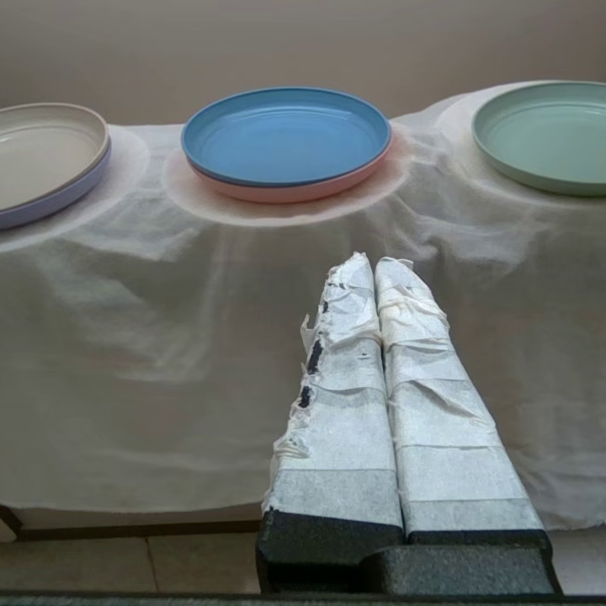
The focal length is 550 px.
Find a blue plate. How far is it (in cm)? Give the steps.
Position in the image: (276, 137)
Edges: (182, 137), (390, 137)
Size in the image = 390 - 182 = 208 px
Real size: about 19.4 cm
Depth = focal length * real size / size in the image = 550 * 19.4 / 208 = 51.3 cm
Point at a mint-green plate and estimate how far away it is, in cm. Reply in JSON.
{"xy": [579, 137], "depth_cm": 52.3}
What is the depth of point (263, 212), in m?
0.450
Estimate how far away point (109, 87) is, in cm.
68.4
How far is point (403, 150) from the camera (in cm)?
51.5
